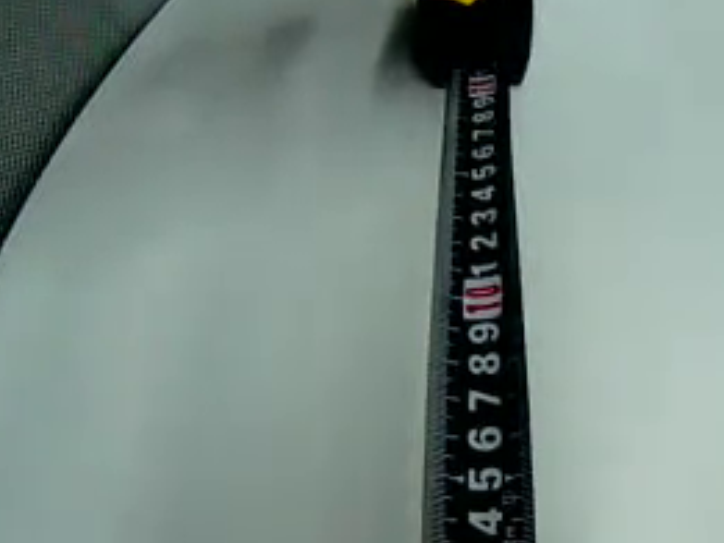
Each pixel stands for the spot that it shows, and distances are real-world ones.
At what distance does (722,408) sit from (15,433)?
236 millimetres

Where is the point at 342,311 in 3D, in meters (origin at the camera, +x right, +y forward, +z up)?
(-0.006, 0.180, -0.012)

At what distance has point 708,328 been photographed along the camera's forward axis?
0.488 ft

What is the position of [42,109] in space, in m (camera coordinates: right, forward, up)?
(-0.198, 0.317, 0.108)

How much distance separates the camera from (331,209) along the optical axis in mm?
207

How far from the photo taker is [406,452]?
0.488ft

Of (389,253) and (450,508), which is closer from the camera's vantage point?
(450,508)

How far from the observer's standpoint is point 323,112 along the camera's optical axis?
24.4 centimetres

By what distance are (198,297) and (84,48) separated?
0.256 metres

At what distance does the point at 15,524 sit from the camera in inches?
6.52

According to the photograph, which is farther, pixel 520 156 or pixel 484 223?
pixel 520 156

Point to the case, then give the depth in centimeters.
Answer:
[472, 40], 21.0 centimeters

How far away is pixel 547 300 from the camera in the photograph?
16.6 centimetres

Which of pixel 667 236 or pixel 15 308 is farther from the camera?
pixel 15 308

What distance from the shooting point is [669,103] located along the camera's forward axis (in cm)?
20.8

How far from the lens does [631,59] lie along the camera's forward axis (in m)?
0.230

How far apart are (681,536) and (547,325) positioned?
70mm

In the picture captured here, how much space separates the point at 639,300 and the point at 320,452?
0.334 feet

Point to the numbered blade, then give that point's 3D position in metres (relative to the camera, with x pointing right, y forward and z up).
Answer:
(478, 433), at (0.026, 0.127, -0.036)
